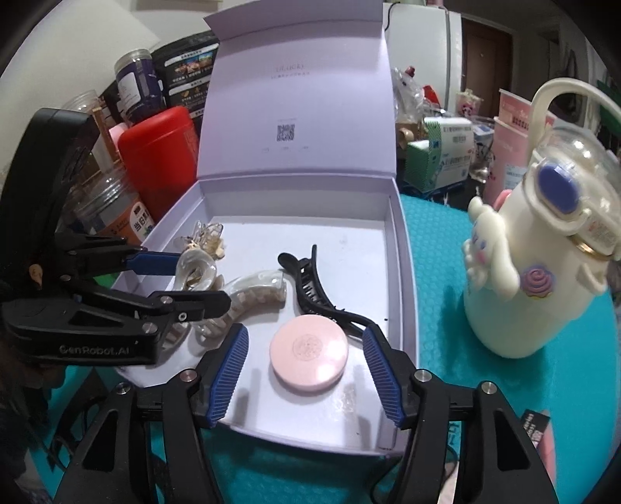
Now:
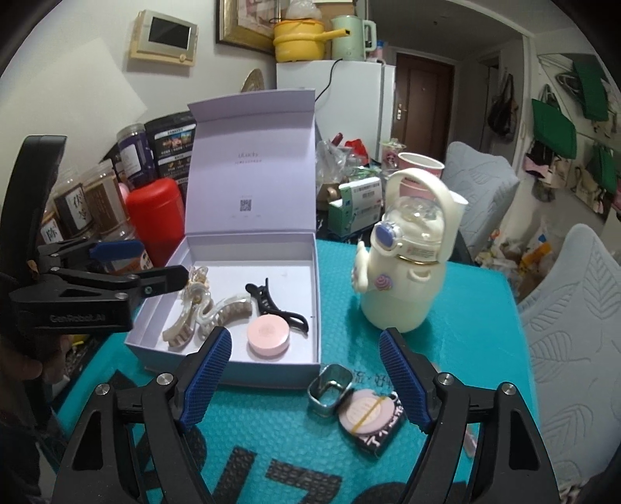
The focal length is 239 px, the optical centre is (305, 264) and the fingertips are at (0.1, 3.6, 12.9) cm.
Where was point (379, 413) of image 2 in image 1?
out of view
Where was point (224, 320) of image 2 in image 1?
[236, 314]
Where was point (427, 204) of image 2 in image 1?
[593, 150]
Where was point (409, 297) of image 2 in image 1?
[562, 314]
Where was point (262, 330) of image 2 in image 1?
[298, 346]
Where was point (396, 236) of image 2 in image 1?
[582, 193]
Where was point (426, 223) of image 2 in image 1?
[605, 183]
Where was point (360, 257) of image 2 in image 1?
[492, 225]
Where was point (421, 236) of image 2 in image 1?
[601, 205]
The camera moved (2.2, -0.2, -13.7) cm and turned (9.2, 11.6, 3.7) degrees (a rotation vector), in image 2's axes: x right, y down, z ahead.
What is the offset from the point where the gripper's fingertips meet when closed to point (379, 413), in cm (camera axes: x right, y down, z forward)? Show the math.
In image 1: out of view, so can't triangulate
Depth: about 18.2 cm
Right of the camera: about 6.8 cm
Down from the camera: about 13.8 cm
From the fingertips = (right, down, depth) - fingertips = (6.8, 13.8, 18.2) - (0.1, 3.6, 12.9) = (6.7, 10.2, 5.3) cm
Would the fingertips close on that exact spot? no
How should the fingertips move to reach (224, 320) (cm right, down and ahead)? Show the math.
In image 1: (236, 314)
Lens distortion: small
Corrected for the turn = (236, 314) rotated by (-9.2, -11.6, -3.7) degrees = (179, 369)
Disparity in y = 369 - 320 = 49 px
Pixels from centre = 369 - 264 = 105 px
Depth = (focal length * move down - pixels from centre * move ahead) / disparity = (239 * (-0.2) - 105 * (-13.7)) / 49 = (-47.8 - (-1438.5)) / 49 = 1390.7 / 49 = 28.4 cm
Right of the camera: about -10.2 cm
Down from the camera: about 7.0 cm
From the fingertips = (right, down, depth) - fingertips = (-10.2, 7.0, 28.4) - (0.1, 3.6, 12.9) = (-10.3, 3.4, 15.5) cm
Would the fingertips close on that exact spot? no
